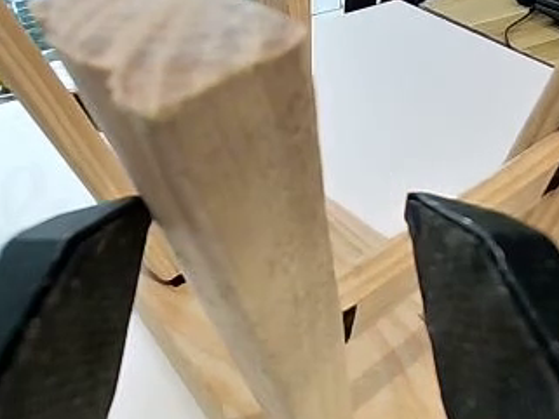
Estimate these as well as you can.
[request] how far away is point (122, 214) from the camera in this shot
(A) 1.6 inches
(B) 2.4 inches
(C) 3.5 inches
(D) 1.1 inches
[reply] C
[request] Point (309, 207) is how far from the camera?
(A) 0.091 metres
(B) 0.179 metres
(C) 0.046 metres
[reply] A
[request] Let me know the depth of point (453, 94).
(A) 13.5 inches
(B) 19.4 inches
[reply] B
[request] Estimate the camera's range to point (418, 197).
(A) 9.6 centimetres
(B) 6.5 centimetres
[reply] A
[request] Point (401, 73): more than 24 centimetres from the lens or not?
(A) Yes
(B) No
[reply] A
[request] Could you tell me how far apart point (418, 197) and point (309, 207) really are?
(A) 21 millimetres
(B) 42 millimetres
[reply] A
